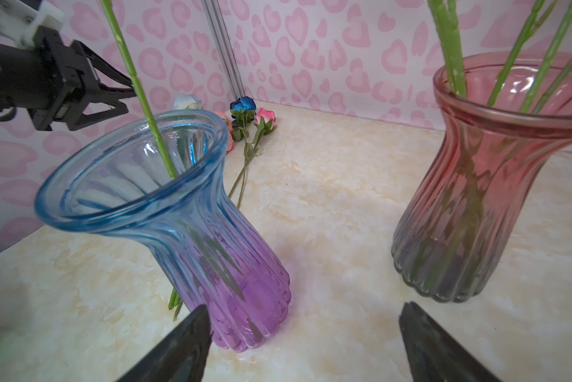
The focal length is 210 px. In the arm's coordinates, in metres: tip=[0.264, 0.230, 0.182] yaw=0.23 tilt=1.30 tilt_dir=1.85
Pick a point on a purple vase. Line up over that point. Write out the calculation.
Purple vase: pixel (112, 192)
Going straight down, the gripper lands: below the picture
Offset right in the picture ≈ -0.124 m
Offset up in the picture ≈ 0.066 m
Picture right, in the arm's axes = (cos(yaw), sin(yaw)) = (cos(0.23), sin(0.23)) = (0.974, 0.228)
Picture up, in the arm's axes = (-sin(yaw), cos(yaw)) = (-0.228, 0.974)
Move = offset right · picture right + offset up · picture up = -0.124 · (0.974, 0.228) + 0.066 · (-0.228, 0.974) = (-0.136, 0.036) m
Goal = tip + move = (0.264, 0.230) + (-0.136, 0.036) = (0.128, 0.266) m
Distance to move = √((-0.136)² + 0.036²) = 0.141 m
Lined up to begin with (within 0.02 m)? 0.141 ≥ 0.02, so no
